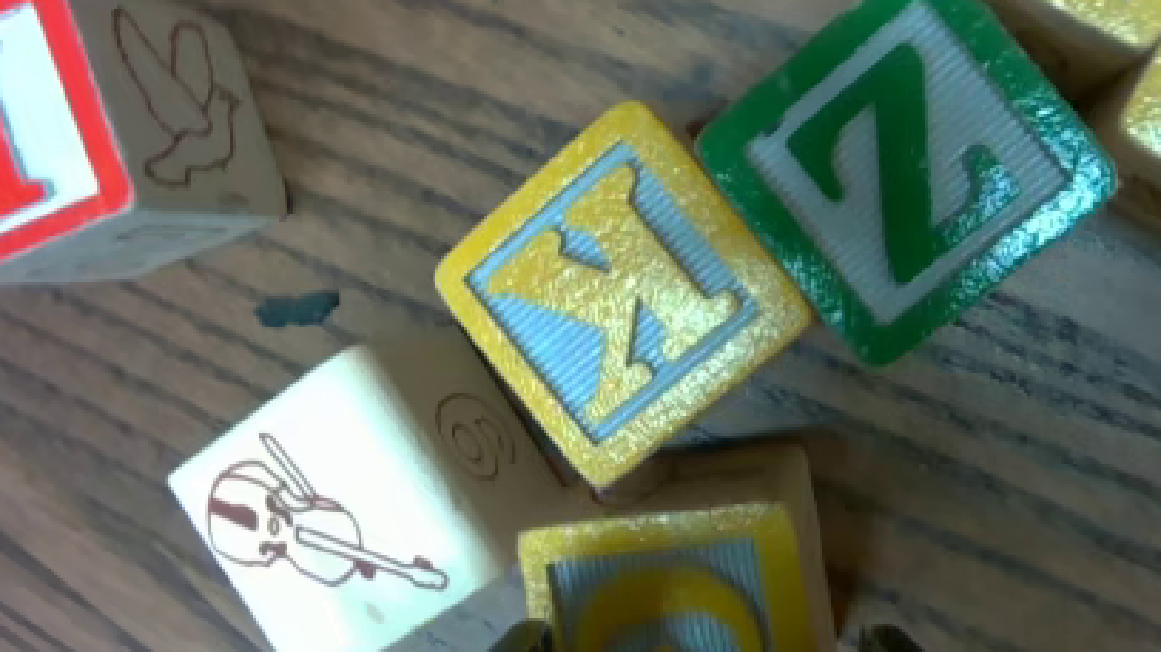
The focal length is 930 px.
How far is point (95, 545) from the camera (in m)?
0.143
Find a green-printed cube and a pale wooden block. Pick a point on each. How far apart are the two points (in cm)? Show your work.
Green-printed cube: pixel (909, 163), depth ≈ 8.9 cm
Pale wooden block: pixel (362, 496), depth ≈ 10.2 cm
Offset in the image plane ≈ 6.7 cm
Depth offset = 10.2 - 8.9 = 1.3 cm
Distance = sqrt(offset in the image plane^2 + depth offset^2) = sqrt(6.7^2 + 1.3^2) = 6.8 cm
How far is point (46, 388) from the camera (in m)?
0.142
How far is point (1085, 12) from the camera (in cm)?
8.7
